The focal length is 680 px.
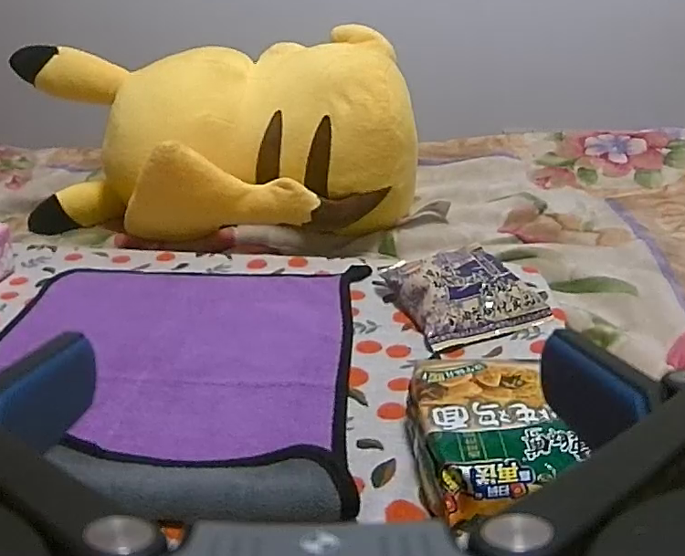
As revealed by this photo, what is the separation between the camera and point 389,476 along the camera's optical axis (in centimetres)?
38.9

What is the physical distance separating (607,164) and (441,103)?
0.861 m

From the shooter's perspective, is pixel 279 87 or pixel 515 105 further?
pixel 515 105

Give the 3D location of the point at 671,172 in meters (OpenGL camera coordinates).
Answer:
(0.497, 0.145, -0.925)

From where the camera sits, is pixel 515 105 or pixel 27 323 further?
pixel 515 105

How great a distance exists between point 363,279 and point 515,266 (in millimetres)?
158

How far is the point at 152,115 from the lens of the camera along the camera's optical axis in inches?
28.98

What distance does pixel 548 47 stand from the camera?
1.682 metres

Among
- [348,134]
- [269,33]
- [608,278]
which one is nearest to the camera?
[608,278]

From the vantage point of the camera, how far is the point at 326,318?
0.572 m

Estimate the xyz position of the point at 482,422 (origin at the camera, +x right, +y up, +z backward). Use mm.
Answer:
(79, -83, -375)

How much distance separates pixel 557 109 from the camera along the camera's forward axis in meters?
1.749

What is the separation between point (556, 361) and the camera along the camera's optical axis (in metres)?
0.122

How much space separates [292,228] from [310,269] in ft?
0.445

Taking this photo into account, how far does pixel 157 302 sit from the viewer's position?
59.2 cm

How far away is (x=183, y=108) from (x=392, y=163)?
0.246 metres

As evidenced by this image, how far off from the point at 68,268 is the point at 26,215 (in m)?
0.259

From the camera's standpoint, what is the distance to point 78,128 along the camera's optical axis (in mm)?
1866

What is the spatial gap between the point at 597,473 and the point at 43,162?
3.760 ft

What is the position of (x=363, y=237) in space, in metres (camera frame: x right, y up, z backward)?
(0.025, 0.047, -0.792)

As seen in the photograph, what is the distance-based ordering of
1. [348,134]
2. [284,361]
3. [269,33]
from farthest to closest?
[269,33]
[348,134]
[284,361]

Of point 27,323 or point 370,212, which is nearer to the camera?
point 27,323

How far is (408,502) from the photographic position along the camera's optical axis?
36.8cm
